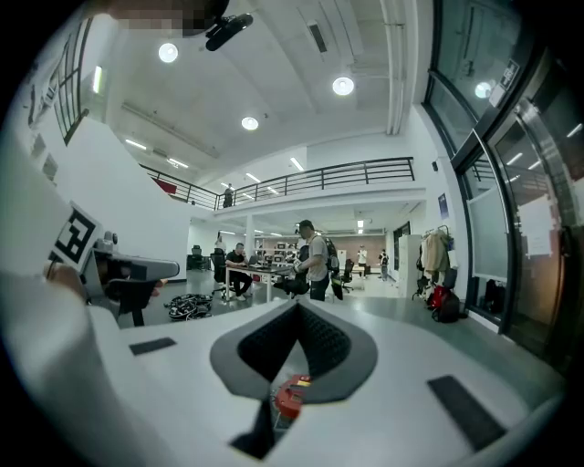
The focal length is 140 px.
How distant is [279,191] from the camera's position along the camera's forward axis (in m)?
4.939

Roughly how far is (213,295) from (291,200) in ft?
11.198

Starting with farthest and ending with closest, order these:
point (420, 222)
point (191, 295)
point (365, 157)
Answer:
point (365, 157)
point (420, 222)
point (191, 295)

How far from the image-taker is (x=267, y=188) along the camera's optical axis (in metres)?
5.388

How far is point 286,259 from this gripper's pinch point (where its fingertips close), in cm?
446.9

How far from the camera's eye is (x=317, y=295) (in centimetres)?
176.1

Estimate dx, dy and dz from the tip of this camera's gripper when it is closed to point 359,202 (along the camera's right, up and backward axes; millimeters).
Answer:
(1639, 824, -3336)

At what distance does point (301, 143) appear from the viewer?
4.634 meters

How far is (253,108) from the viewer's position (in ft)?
12.117

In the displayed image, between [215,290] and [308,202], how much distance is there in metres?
3.503

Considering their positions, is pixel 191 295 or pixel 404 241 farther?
pixel 404 241

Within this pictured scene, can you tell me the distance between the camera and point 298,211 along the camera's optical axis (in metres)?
4.457

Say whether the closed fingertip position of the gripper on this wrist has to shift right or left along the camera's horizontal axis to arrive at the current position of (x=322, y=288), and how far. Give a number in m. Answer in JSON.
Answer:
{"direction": "right", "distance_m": 0.341}

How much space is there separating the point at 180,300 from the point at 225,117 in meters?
6.039

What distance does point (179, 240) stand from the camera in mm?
3470

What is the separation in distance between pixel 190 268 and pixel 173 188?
3662mm

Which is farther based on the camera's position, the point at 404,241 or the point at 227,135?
the point at 227,135

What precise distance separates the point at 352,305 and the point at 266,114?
636.0 centimetres

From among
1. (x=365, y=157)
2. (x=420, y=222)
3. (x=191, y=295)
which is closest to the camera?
(x=191, y=295)

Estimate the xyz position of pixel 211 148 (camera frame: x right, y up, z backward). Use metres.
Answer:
(-4.322, 4.176, -5.546)

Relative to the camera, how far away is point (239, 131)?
4.739 meters

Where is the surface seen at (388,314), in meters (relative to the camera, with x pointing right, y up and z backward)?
(1.663, -1.521, -2.031)

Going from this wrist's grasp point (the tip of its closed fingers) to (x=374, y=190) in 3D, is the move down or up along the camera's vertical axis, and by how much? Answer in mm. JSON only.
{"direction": "up", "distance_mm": 1138}

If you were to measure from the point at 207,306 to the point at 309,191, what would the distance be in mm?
3774

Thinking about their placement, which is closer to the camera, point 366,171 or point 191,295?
point 191,295

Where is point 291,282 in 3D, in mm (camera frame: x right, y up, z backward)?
(-121, -969, -2530)

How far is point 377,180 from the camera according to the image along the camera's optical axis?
3.534 metres
